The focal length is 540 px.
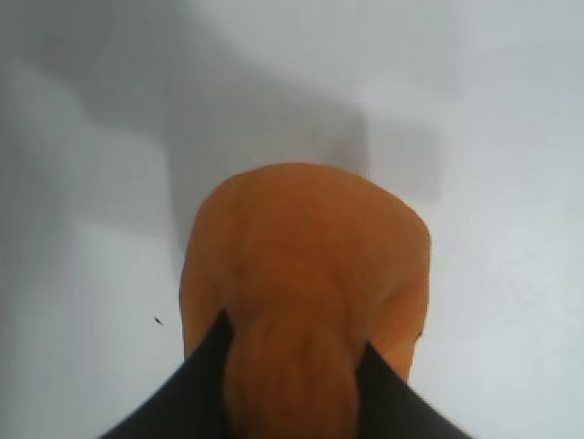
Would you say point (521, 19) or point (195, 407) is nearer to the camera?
point (195, 407)

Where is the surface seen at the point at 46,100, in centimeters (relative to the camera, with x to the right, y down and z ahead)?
(-14.1, -6.8, 30.8)

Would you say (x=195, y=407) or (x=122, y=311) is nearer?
(x=195, y=407)

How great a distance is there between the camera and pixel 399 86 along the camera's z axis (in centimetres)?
28.1

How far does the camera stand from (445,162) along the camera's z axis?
27.9 centimetres

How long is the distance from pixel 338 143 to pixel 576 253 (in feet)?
0.424

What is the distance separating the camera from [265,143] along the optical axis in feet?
0.956

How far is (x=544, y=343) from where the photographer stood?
0.894 feet

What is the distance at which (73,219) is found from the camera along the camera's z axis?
1.007ft

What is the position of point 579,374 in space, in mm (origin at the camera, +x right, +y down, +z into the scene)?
(140, 75, 270)

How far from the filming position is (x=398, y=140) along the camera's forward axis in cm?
28.2

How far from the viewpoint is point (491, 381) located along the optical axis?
27.6 cm

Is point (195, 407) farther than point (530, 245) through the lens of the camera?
No

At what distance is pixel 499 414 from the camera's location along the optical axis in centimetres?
27.5

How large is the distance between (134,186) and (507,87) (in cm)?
20.5

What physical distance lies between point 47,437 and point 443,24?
0.313m

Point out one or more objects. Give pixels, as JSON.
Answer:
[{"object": "orange", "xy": [305, 257]}]

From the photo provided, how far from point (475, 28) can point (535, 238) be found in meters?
0.110
